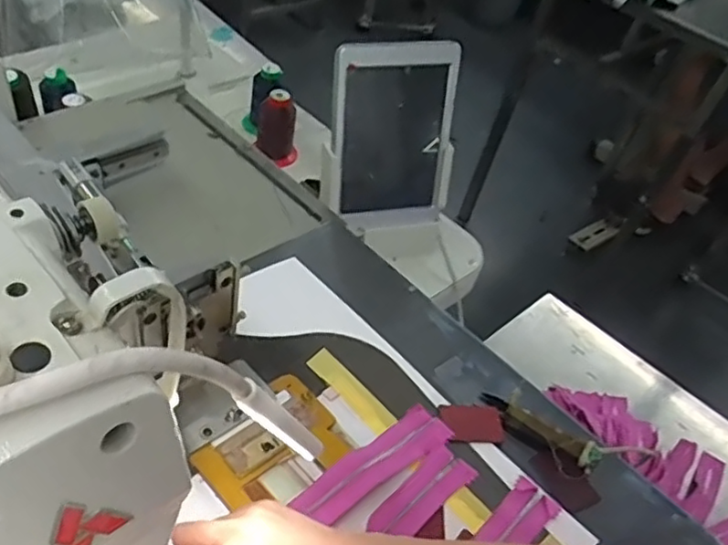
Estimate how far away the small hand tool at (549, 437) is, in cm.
54.4
